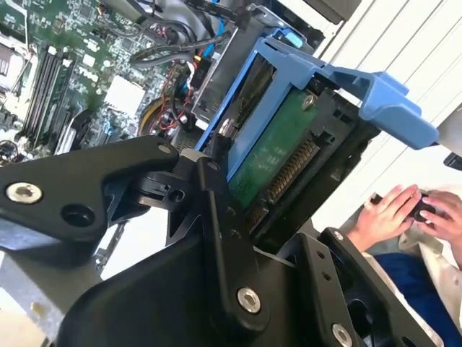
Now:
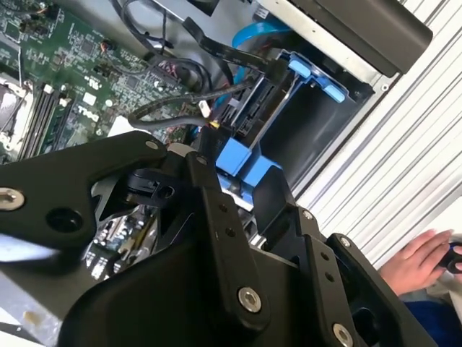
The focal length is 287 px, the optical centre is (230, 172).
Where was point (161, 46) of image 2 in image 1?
[151, 11]
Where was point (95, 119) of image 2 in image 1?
[95, 80]
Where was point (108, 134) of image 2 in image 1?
[107, 95]
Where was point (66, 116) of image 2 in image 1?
[69, 76]
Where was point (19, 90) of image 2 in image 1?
[25, 52]
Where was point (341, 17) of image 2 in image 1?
out of view
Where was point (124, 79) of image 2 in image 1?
[119, 41]
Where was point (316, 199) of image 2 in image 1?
hidden
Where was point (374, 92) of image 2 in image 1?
[324, 37]
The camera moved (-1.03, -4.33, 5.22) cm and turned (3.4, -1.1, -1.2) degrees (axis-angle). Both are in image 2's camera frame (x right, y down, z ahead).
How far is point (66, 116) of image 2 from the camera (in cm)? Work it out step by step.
In image 1: (69, 76)
Lens distortion: small
With the camera's turn undone = (69, 76) rotated by (-3.4, 1.1, 1.2) degrees = (81, 92)
Disparity in y = 92 - 116 = -24 px
Pixels from centre = 92 - 172 = -80 px
Depth = (focal length * move down - pixels from centre * move ahead) / disparity = (287 * (-4.33) - (-80) * 5.22) / (-24) = (-1242.71 - (-417.6)) / (-24) = -825.11 / (-24) = 34.4 cm
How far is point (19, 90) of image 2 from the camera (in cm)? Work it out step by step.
In image 1: (25, 52)
Lens distortion: small
With the camera's turn undone = (25, 52) rotated by (-3.4, 1.1, 1.2) degrees = (40, 69)
Disparity in x = 40 - 19 = 21 px
Pixels from centre = 40 - 230 = -190 px
Depth = (focal length * move right - pixels from centre * move ahead) / disparity = (287 * (-1.03) - (-190) * 5.22) / 21 = (-295.61 - (-991.8)) / 21 = 696.19 / 21 = 33.2 cm
